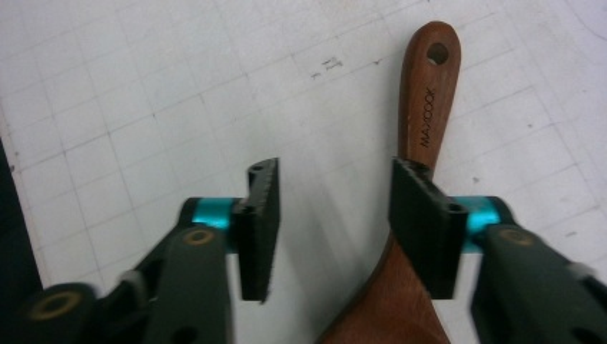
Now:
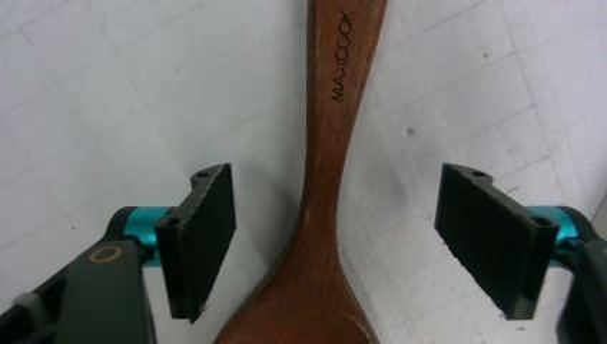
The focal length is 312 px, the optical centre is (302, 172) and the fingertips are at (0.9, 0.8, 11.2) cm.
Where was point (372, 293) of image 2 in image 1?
[451, 326]
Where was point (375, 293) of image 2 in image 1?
[454, 327]
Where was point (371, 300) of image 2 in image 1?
[450, 333]
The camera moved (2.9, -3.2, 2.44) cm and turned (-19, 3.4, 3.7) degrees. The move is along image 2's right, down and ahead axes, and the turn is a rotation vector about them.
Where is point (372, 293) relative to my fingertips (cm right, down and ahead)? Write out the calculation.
Same point in image 1: (451, 326)
Lens distortion: small
Without the rotation = (451, 326) rotated by (19, -3.4, -3.7) degrees = (422, 202)
Shift in y = 202 − 293 = -91 px
Pixels from centre = 202 − 172 = 30 px
Depth = (focal length × move down − pixels from centre × move ahead) ÷ shift = (312 × (-3.2) − 30 × 2.44) ÷ (-91) = (-998.4 − 73.2) ÷ (-91) = -1071.6 ÷ (-91) = 11.8 cm
Right of the camera = (x − centre x) × depth ÷ focal length = (372 − 302) × 11.8 ÷ 312 = 2.6 cm
Down from the camera = (y − centre y) × depth ÷ focal length = (293 − 172) × 11.8 ÷ 312 = 4.6 cm
Offset = (right, down, depth) − fingertips = (2.6, 4.6, 11.8) − (0.9, 0.8, 11.2) = (1.7, 3.8, 0.6) cm
Is that point where the fingertips would close? no
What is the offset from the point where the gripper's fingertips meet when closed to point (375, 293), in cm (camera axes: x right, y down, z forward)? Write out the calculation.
Same point in image 1: (454, 327)
Lens distortion: small
Without the rotation = (454, 327) rotated by (19, -3.4, -3.7) degrees = (424, 202)
Shift in y = 202 − 293 = -91 px
Pixels from centre = 202 − 172 = 30 px
Depth = (focal length × move down − pixels from centre × move ahead) ÷ shift = (312 × (-3.2) − 30 × 2.44) ÷ (-91) = (-998.4 − 73.2) ÷ (-91) = -1071.6 ÷ (-91) = 11.8 cm
Right of the camera = (x − centre x) × depth ÷ focal length = (375 − 302) × 11.8 ÷ 312 = 2.8 cm
Down from the camera = (y − centre y) × depth ÷ focal length = (293 − 172) × 11.8 ÷ 312 = 4.6 cm
Offset = (right, down, depth) − fingertips = (2.8, 4.6, 11.8) − (0.9, 0.8, 11.2) = (1.9, 3.8, 0.6) cm
Is that point where the fingertips would close? no
